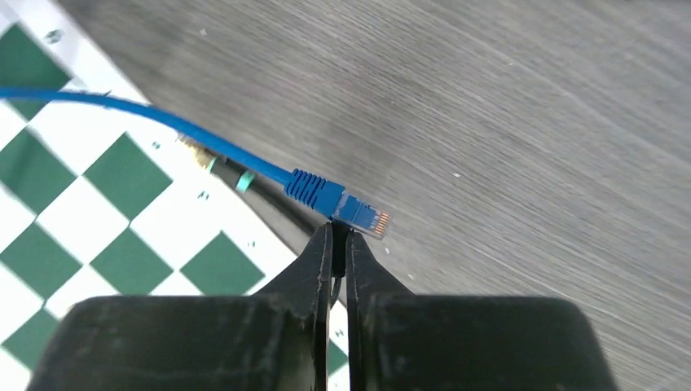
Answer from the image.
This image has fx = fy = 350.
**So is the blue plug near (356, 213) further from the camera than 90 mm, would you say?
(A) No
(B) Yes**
B

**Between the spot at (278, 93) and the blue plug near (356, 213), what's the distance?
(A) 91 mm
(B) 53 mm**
A

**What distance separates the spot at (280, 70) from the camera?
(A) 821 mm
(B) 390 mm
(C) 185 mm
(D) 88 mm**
C

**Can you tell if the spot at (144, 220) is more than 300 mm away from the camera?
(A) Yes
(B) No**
B

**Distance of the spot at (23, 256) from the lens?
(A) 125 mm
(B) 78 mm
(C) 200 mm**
C

